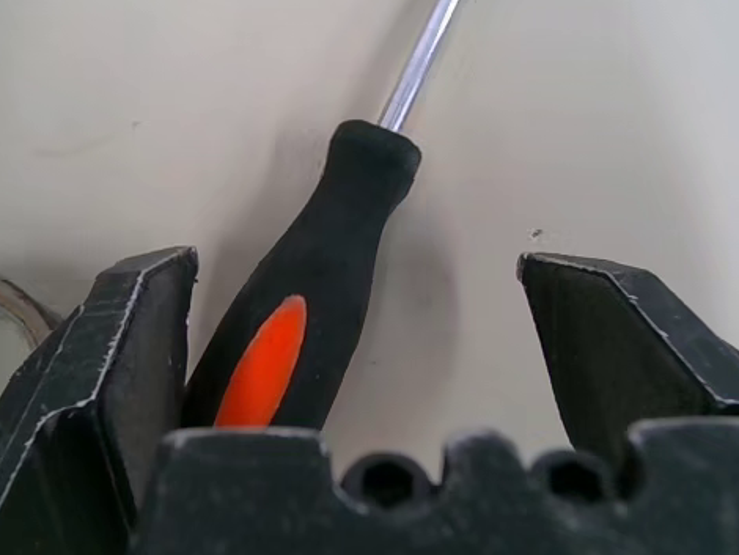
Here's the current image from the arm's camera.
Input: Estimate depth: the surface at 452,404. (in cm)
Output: 11.4 centimeters
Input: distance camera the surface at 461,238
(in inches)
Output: 4.9 inches
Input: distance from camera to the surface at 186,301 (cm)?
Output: 9.6 centimeters
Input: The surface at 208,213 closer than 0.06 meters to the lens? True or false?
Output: false
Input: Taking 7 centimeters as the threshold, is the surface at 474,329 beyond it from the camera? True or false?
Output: true
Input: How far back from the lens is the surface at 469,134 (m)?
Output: 0.133 meters
